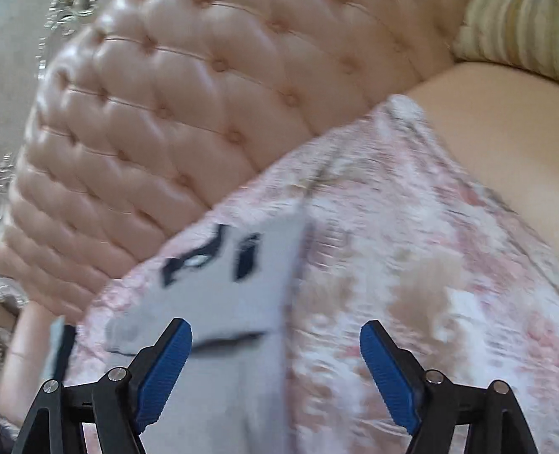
**Question:** Checking: how far is the point at 113,91 from my camera right now?
**Answer:** 39.0 cm

**Question:** Checking: how far is the point at 261,134 from my camera right now?
**Answer:** 46.8 cm

**Question:** Checking: how far is the point at 401,415 from my camera right now?
**Answer:** 6.0 cm

**Question:** Checking: how far is the point at 99,151 from my camera right now?
**Answer:** 44.3 cm

**Question:** Checking: how far is the point at 108,109 from my camera right now?
**Answer:** 40.5 cm

**Question:** Checking: how far is the point at 114,314 from my camera right now?
**Answer:** 49.4 cm

**Question:** Can you tell how far the point at 461,350 is from the camera?
**Answer:** 11.9 cm

